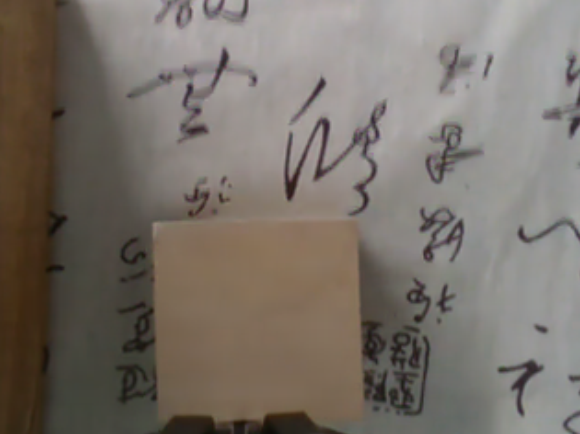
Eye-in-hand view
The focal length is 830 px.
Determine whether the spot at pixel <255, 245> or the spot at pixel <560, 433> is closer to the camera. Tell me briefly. The spot at pixel <255, 245> is in front.
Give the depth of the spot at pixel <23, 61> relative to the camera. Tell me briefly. 28.4 cm from the camera.
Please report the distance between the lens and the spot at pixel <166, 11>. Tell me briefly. The spot at pixel <166, 11> sits about 30.3 cm away.
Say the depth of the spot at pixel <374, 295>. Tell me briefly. The spot at pixel <374, 295> sits about 30.9 cm away.
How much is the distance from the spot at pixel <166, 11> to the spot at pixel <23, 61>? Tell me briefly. approx 5.5 cm
